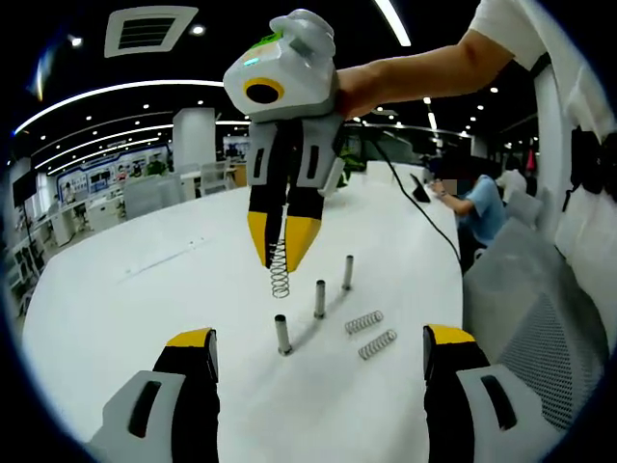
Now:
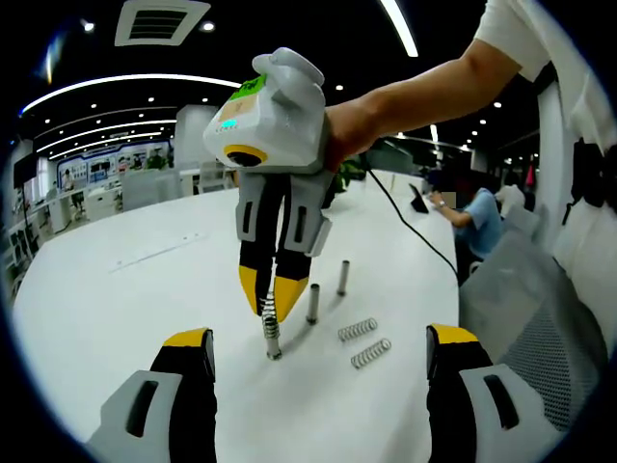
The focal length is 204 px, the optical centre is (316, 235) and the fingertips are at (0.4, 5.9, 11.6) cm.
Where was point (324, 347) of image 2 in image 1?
[332, 341]
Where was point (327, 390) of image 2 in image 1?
[336, 382]
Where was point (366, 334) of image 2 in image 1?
[373, 326]
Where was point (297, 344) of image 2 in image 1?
[306, 339]
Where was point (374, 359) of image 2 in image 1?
[381, 349]
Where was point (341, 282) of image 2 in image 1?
[346, 276]
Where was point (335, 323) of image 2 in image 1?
[342, 317]
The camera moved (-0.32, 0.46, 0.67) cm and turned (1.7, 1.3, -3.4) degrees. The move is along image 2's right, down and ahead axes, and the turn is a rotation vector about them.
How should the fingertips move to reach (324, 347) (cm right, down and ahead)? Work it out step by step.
Match in image 1: (332, 341)
Lens distortion: too large to triangulate
Estimated depth ≈ 21.7 cm
Right of the camera ≈ 0.9 cm
Down from the camera ≈ 13.4 cm
From the fingertips = (right, down, depth) - fingertips = (0.9, 13.4, 21.7) - (0.4, 5.9, 11.6) = (0.5, 7.5, 10.1) cm
Would closing now pinch that exact spot? no
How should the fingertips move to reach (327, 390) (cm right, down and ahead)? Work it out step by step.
Match in image 1: (336, 382)
Lens distortion: too large to triangulate
Estimated depth ≈ 16.2 cm
Right of the camera ≈ 1.1 cm
Down from the camera ≈ 15.6 cm
From the fingertips = (right, down, depth) - fingertips = (1.1, 15.6, 16.2) - (0.4, 5.9, 11.6) = (0.7, 9.7, 4.6) cm
Would closing now pinch that exact spot? no
